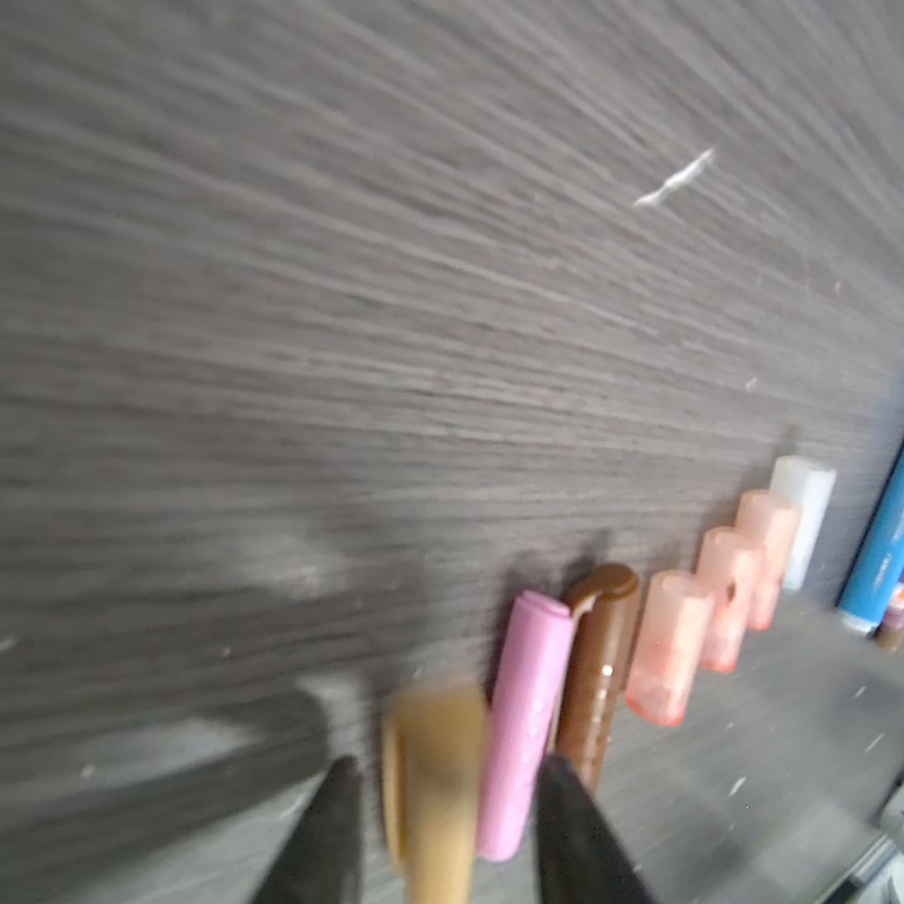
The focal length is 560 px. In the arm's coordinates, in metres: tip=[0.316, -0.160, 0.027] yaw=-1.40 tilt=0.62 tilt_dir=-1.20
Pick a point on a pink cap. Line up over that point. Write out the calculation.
Pink cap: pixel (517, 732)
Where the gripper would land: (423, 772)
Error right in the image ≈ 0.023 m
Error up in the image ≈ -0.005 m, ignoring height (the point only appears above the landing spot because of the viewpoint)
Image right, in the arm's axes = (cos(yaw), sin(yaw)) = (cos(-1.40), sin(-1.40)) = (0.170, -0.985)
Image up, in the arm's axes = (-sin(yaw), cos(yaw)) = (0.985, 0.170)
Move = error right · image right + error up · image up = 0.023 · (0.170, -0.985) + (-0.005) · (0.985, 0.170) = (-0.001, -0.024) m
Goal = tip + move = (0.316, -0.160) + (-0.001, -0.024) = (0.315, -0.184) m
Distance to move = √((-0.001)² + (-0.024)²) = 0.024 m
Lined up before moving (within 0.02 m)? 0.024 ≥ 0.02, so no
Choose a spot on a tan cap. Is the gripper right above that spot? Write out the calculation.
Tan cap: pixel (434, 809)
Where the gripper would land: (423, 772)
Error right in the image ≈ 0.001 m
Error up in the image ≈ -0.007 m
Image right, in the arm's axes = (cos(yaw), sin(yaw)) = (cos(-1.40), sin(-1.40)) = (0.170, -0.985)
Image up, in the arm's axes = (-sin(yaw), cos(yaw)) = (0.985, 0.170)
Move = error right · image right + error up · image up = 0.001 · (0.170, -0.985) + (-0.007) · (0.985, 0.170) = (-0.007, -0.002) m
Goal = tip + move = (0.316, -0.160) + (-0.007, -0.002) = (0.309, -0.162) m
Distance to move = √((-0.007)² + (-0.002)²) = 0.007 m
Lined up (within 0.02 m)? 0.007 < 0.02, so yes
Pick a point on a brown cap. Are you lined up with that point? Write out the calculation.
Brown cap: pixel (597, 664)
Where the gripper would land: (423, 772)
Error right in the image ≈ 0.047 m
Error up in the image ≈ 0.000 m
Image right, in the arm's axes = (cos(yaw), sin(yaw)) = (cos(-1.40), sin(-1.40)) = (0.170, -0.985)
Image up, in the arm's axes = (-sin(yaw), cos(yaw)) = (0.985, 0.170)
Move = error right · image right + error up · image up = 0.047 · (0.170, -0.985) + 0.000 · (0.985, 0.170) = (0.008, -0.046) m
Goal = tip + move = (0.316, -0.160) + (0.008, -0.046) = (0.324, -0.206) m
Distance to move = √(0.008² + (-0.046)²) = 0.047 m
Lined up (within 0.02 m)? 0.047 ≥ 0.02, so no
